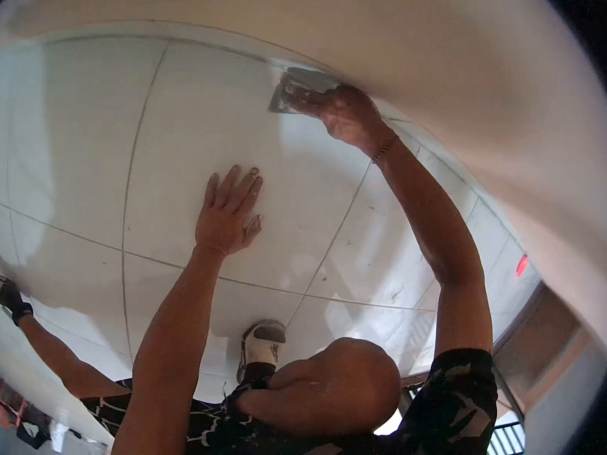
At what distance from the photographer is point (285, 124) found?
35.3 cm

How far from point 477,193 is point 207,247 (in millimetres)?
686

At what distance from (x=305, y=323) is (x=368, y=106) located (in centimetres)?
49.5

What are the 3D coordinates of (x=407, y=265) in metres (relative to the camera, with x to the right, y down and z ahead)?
(0.274, 0.097, 0.566)

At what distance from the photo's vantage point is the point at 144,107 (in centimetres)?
27.1

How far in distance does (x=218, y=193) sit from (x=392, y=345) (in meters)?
0.784

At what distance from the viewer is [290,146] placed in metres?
0.372

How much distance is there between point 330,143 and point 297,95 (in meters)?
0.108

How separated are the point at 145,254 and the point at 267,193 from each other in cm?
26.8

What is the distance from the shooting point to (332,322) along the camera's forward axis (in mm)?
595

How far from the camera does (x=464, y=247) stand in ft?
0.829

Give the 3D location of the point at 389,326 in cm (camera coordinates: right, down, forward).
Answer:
(28.9, 31.8, 68.0)

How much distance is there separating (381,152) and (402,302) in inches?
20.23

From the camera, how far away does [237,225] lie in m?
0.368

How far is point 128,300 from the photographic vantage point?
404 millimetres

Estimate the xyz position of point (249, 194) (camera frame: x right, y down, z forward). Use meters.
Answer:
(-0.085, -0.052, 0.363)

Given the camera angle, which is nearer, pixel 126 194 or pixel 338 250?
pixel 126 194

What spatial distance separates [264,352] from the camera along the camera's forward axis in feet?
1.684

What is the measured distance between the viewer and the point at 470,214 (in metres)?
0.556
